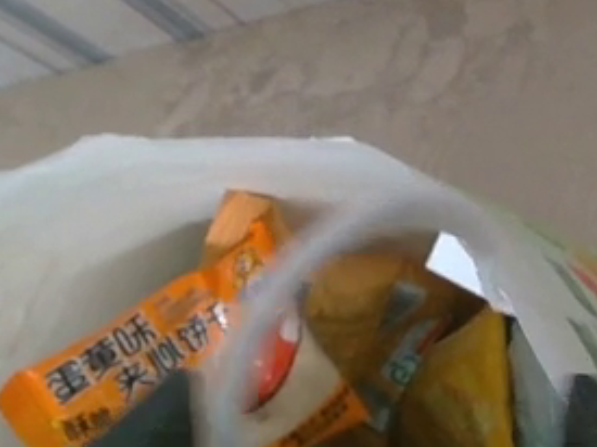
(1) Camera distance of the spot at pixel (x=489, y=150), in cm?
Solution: Estimated at 44.5 centimetres.
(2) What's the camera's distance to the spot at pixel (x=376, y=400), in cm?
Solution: Estimated at 37.0 centimetres.
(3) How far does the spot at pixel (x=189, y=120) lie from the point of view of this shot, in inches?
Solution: The spot at pixel (x=189, y=120) sits about 22.1 inches away.
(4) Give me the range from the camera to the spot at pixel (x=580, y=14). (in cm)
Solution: Roughly 43.6 centimetres.
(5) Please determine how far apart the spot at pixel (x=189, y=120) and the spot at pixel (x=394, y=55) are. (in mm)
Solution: I get 147 millimetres.
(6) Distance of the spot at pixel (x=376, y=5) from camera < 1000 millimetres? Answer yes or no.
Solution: Yes
